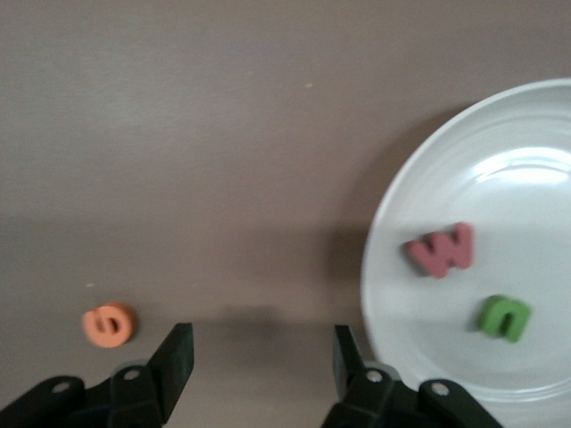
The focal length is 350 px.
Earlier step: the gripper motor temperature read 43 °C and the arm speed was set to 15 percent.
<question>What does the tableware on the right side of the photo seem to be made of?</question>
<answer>It seems to be made of glossy ceramic or plastic.</answer>
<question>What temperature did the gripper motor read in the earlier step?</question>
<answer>The gripper motor read 43 °C.</answer>
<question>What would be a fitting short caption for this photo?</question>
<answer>Toy letters and a plate</answer>
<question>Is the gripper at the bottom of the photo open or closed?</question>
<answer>The gripper is open.</answer>
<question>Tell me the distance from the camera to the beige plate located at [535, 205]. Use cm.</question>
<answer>19</answer>
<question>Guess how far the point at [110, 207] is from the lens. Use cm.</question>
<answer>20</answer>
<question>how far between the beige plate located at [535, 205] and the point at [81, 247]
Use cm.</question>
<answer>26</answer>
